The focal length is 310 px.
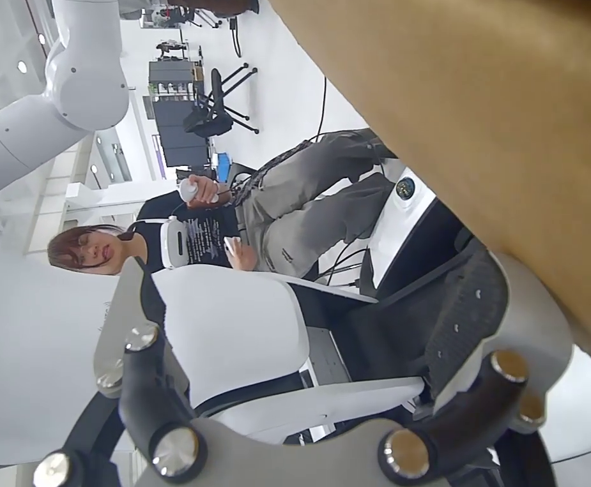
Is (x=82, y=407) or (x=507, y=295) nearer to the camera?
(x=507, y=295)

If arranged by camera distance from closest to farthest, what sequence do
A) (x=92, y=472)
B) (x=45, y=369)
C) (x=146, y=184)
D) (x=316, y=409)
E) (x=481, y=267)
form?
(x=92, y=472) < (x=481, y=267) < (x=45, y=369) < (x=316, y=409) < (x=146, y=184)

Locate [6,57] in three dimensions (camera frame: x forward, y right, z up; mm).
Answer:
(4317, -4340, 2788)

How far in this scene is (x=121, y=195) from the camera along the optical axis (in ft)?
16.762

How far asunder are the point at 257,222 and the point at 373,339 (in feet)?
1.937

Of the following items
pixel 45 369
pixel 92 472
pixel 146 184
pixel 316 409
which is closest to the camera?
pixel 92 472

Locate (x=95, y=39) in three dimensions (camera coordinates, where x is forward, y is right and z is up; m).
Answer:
(0.395, -0.267, 0.271)

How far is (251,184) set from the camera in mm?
1126

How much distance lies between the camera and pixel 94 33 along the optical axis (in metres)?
0.390

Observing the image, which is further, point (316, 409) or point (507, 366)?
point (316, 409)

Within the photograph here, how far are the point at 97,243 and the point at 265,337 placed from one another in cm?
88.1

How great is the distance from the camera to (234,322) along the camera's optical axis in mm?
373

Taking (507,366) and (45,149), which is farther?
(45,149)

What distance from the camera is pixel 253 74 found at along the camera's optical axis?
3024 mm

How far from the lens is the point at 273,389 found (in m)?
0.382

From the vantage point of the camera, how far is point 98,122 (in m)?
0.467

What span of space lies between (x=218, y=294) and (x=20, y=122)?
383mm

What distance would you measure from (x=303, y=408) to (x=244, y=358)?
11.8 cm

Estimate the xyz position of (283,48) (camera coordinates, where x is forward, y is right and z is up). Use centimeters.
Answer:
(216.0, -9.5, 140.1)

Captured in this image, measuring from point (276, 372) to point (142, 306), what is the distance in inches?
12.41

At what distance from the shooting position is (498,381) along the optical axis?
0.213ft

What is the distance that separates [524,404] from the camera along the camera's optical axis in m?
0.069

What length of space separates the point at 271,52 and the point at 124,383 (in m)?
2.841
